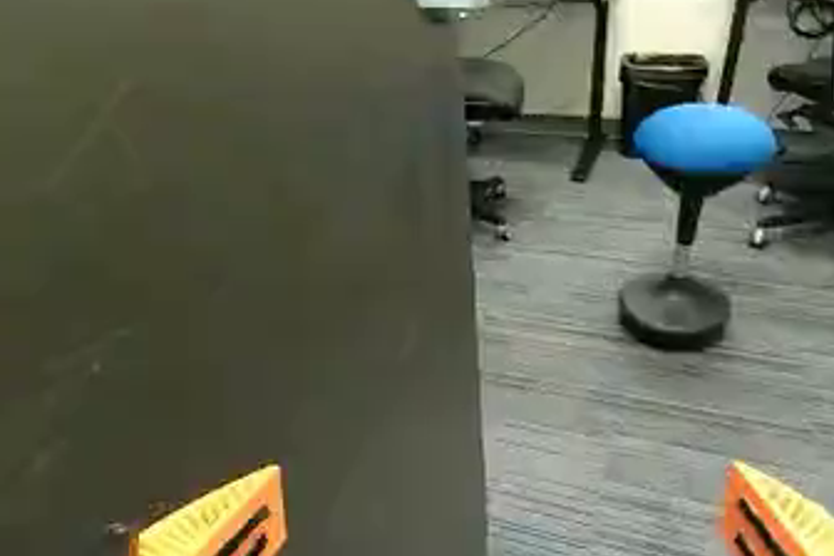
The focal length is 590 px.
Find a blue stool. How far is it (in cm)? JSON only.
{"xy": [701, 147], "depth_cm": 132.5}
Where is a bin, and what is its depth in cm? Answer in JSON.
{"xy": [656, 83], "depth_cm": 255.6}
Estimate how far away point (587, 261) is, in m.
2.061
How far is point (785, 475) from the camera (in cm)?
131.1
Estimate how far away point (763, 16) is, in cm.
244.5
